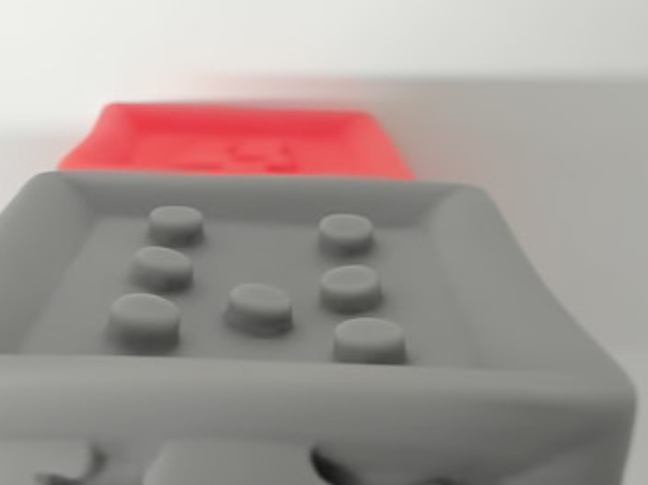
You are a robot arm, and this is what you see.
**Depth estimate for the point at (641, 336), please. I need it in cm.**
About 20.1 cm from the camera.

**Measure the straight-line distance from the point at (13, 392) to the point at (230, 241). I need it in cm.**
It comes to 3.4 cm.

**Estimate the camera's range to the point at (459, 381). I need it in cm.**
That's 7.2 cm.

